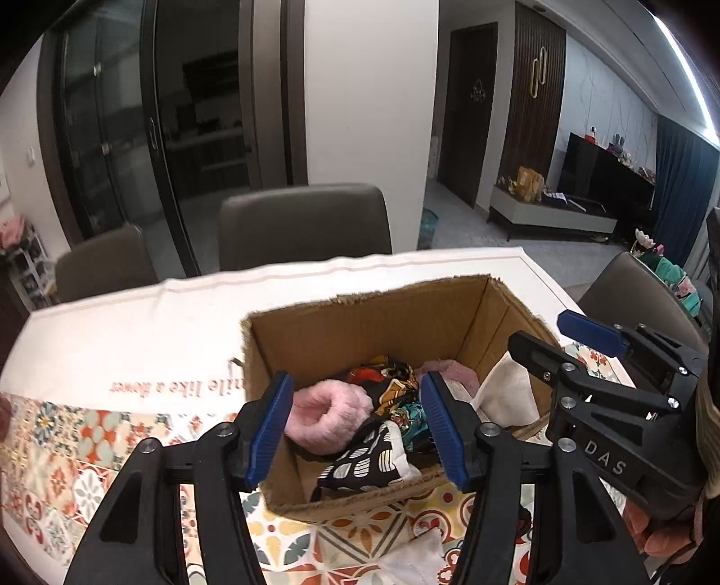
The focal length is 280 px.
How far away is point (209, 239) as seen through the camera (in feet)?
6.667

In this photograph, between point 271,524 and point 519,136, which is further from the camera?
point 519,136

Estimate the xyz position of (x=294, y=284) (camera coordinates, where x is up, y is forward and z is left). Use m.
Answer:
(0.038, 0.474, 0.108)

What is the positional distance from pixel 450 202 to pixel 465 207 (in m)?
0.177

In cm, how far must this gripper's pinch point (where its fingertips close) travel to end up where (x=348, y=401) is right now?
10.4

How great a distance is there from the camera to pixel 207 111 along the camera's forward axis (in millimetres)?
2373

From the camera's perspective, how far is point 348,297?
0.222 meters

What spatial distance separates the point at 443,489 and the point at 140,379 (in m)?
0.431

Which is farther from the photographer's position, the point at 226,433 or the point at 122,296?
the point at 122,296

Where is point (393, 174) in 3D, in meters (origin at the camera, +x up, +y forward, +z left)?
(0.641, 1.237, -0.177)

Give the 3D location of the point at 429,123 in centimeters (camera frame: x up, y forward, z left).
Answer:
(86.5, 107.1, -34.2)

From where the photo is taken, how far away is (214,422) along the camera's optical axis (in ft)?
0.926

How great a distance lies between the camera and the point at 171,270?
146.9 cm

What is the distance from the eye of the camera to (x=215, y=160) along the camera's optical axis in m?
2.525

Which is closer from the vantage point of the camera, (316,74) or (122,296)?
(122,296)

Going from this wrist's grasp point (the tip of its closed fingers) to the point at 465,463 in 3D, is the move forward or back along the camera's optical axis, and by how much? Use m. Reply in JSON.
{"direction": "back", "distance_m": 0.065}

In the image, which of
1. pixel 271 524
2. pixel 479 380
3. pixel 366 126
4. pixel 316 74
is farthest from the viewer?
pixel 366 126

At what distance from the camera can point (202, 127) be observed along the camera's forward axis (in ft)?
8.088

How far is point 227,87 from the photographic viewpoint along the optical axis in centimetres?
221.3

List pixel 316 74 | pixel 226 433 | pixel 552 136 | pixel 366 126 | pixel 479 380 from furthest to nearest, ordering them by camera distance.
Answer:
pixel 552 136, pixel 366 126, pixel 316 74, pixel 479 380, pixel 226 433

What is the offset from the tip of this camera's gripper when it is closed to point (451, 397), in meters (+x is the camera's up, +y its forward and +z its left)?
(0.000, -0.034, -0.036)

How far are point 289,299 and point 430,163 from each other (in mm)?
3400

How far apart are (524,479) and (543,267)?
236.2 cm

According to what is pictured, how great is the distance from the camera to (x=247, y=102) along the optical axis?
1.039 meters

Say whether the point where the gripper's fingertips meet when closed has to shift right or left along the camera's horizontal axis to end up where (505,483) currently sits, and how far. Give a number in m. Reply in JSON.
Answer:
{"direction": "right", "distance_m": 0.039}

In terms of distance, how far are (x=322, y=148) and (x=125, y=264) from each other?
954mm

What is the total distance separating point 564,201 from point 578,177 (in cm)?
49.9
